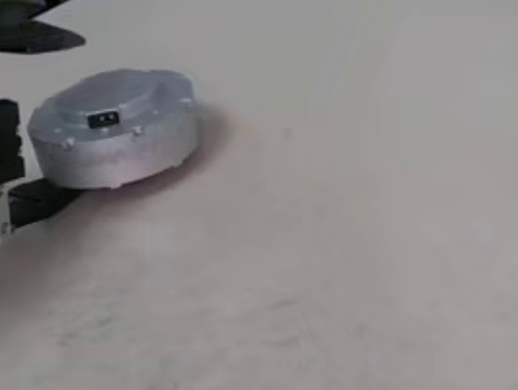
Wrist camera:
In reality, the motor housing @ (x=115, y=131) is 0.084 m wide.
Measured from the camera, the motor housing @ (x=115, y=131) is 0.374 m away.
